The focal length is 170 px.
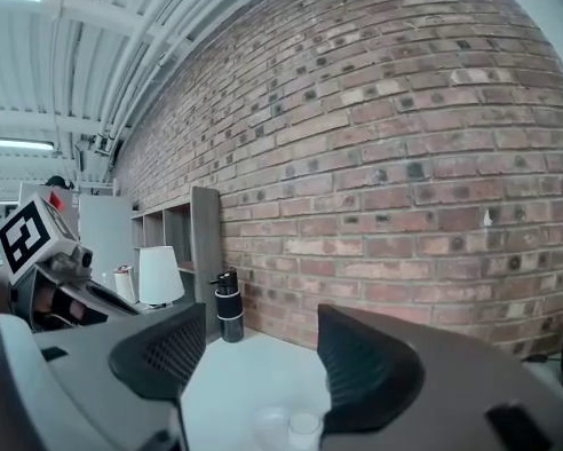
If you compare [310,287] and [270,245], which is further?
[270,245]

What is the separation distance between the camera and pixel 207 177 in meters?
0.747

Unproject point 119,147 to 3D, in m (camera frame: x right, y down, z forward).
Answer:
(-2.942, -1.469, 2.203)

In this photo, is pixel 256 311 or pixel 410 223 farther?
pixel 256 311

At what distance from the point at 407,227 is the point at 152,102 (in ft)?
7.344

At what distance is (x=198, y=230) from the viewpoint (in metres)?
0.603

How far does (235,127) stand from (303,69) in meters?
0.350

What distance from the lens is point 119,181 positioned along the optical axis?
2032mm

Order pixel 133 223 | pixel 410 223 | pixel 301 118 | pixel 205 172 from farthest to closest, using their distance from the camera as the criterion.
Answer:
pixel 133 223 → pixel 205 172 → pixel 301 118 → pixel 410 223

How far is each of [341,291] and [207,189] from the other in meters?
0.603

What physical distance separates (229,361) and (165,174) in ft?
3.803

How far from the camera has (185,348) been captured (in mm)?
65

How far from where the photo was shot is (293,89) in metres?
0.504

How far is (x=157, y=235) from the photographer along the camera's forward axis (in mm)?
910

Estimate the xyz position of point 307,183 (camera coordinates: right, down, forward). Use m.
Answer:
(0.077, -0.123, 0.504)

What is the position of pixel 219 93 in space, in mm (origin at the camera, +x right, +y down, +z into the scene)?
(-294, -665, 700)

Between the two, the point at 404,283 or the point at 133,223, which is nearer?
the point at 404,283

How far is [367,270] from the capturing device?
428 millimetres

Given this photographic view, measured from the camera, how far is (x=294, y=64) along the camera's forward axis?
494 mm

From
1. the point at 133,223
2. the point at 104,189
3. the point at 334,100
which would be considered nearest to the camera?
the point at 334,100

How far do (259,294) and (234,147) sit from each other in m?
0.594

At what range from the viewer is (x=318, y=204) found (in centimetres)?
49.0

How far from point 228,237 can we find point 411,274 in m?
0.625
